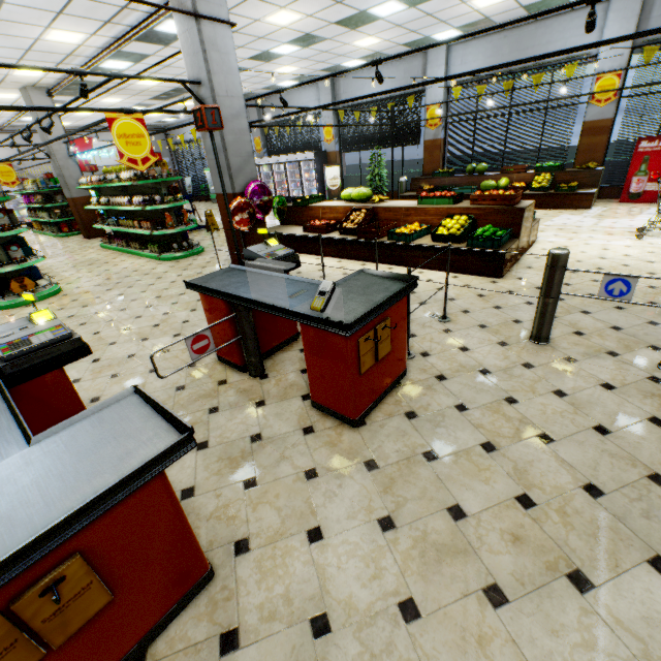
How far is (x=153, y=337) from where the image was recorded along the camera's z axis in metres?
4.68

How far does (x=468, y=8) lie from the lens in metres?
8.44

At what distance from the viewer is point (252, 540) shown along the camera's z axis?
6.60 ft

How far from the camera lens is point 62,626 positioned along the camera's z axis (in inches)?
48.0

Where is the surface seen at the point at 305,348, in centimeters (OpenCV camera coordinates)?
(-21, 15, 269)

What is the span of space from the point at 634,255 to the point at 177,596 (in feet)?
25.5

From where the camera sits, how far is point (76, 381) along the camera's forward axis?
12.5 feet

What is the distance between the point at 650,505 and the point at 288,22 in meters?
10.9

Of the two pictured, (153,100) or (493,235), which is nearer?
(493,235)

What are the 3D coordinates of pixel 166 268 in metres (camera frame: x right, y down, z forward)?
(-3.98, -1.52, 8.04)

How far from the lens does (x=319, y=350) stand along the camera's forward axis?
102 inches

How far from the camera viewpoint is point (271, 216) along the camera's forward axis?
14.1 metres

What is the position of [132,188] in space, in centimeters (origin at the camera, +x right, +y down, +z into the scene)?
(-558, -400, 932)

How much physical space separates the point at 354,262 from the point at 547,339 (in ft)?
13.5

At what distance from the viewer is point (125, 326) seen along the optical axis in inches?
201

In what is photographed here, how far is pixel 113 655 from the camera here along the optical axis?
1.44m

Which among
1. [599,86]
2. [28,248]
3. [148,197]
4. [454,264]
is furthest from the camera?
[599,86]

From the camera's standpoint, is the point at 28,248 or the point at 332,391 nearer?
the point at 332,391

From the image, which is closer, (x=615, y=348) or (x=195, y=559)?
(x=195, y=559)

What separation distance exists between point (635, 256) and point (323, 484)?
672cm

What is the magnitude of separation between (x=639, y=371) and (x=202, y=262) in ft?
26.7

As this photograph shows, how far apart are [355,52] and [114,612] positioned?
1436cm

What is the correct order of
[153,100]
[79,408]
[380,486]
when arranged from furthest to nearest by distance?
[153,100] > [79,408] > [380,486]
